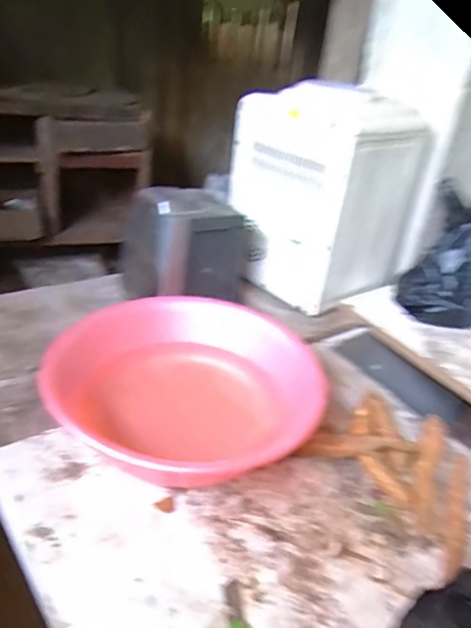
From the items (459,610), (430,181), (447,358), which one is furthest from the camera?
(430,181)

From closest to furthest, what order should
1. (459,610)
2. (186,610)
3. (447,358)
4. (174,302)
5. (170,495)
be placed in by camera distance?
(459,610), (186,610), (170,495), (174,302), (447,358)

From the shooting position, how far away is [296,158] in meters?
1.013

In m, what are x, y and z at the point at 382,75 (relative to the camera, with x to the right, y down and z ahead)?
(0.353, -0.573, 1.183)

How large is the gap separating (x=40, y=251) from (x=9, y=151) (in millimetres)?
438

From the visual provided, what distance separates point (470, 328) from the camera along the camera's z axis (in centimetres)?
108.9

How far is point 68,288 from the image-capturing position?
43.84 inches

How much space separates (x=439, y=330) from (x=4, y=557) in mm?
1107

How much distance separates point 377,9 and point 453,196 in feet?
1.533

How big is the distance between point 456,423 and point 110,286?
1045 millimetres

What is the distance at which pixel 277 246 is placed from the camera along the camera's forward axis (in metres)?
1.136

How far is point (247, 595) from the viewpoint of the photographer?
572 mm

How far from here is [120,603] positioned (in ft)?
1.807

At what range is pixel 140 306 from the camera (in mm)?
887

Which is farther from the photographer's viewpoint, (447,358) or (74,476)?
(447,358)

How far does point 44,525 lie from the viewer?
62.1 centimetres

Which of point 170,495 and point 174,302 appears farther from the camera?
point 174,302

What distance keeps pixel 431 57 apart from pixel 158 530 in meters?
1.084

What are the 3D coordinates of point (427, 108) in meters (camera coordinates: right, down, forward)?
(0.431, -0.462, 1.105)

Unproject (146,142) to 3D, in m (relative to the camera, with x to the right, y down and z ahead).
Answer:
(-0.374, -0.724, 2.070)

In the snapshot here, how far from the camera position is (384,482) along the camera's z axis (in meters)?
0.735

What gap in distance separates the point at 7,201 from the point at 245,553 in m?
1.850
